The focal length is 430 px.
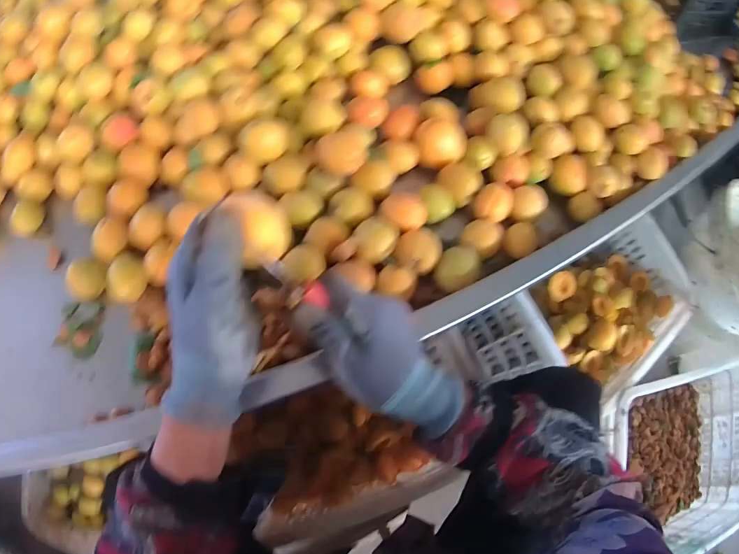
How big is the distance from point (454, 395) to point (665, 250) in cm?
65.1

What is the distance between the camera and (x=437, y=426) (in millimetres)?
303

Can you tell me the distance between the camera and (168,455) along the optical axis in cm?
24.5

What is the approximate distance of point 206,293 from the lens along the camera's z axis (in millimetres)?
236

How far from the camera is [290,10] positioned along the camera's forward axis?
0.454 m

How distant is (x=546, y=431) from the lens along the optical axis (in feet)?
1.067

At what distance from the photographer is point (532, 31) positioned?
0.489 m

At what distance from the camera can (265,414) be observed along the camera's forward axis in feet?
1.987

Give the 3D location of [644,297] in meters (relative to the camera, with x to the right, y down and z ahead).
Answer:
(0.544, 0.053, 0.714)

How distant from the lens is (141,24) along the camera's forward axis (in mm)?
423

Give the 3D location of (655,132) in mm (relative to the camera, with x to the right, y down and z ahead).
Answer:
(446, -194, 516)

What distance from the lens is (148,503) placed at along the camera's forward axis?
0.234 meters

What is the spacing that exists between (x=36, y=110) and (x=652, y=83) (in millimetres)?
891

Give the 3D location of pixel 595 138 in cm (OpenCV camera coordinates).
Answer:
(30.7, -16.7, 48.8)
